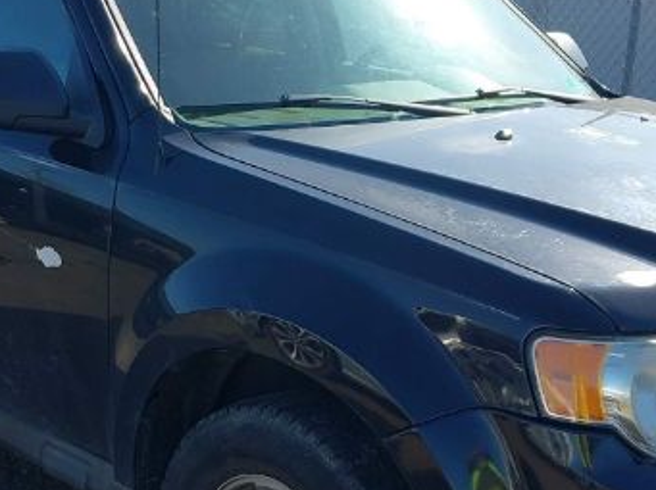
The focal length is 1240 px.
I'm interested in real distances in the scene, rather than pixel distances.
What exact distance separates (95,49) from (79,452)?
104 centimetres

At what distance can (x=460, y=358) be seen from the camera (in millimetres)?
2292

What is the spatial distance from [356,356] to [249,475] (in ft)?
1.45

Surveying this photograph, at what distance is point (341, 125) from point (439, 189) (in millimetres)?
547

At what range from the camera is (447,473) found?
2.27 meters

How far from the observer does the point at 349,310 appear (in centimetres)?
245

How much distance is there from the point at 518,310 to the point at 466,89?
1.50m

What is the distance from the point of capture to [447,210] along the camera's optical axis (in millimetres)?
2574

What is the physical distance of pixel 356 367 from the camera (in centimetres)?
241

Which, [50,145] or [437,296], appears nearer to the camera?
[437,296]

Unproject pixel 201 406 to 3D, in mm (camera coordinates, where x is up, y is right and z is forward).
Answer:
(-393, -308, 2995)

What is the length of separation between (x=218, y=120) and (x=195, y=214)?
15.2 inches

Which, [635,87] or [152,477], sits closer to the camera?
[152,477]

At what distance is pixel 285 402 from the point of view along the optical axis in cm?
264

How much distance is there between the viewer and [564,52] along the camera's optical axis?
14.2 feet

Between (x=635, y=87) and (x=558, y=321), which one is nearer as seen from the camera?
(x=558, y=321)

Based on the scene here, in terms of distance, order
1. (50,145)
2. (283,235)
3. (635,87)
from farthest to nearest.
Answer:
(635,87), (50,145), (283,235)

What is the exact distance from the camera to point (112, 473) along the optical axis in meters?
3.11

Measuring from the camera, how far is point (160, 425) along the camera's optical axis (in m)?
3.00

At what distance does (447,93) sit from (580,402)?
61.3 inches

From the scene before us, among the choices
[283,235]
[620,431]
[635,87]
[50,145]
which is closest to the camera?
[620,431]

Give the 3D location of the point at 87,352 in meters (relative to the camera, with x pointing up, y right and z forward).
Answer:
(-0.27, -0.61, 3.12)

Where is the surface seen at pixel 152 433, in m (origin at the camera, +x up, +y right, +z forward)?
(-0.46, -0.43, 3.01)
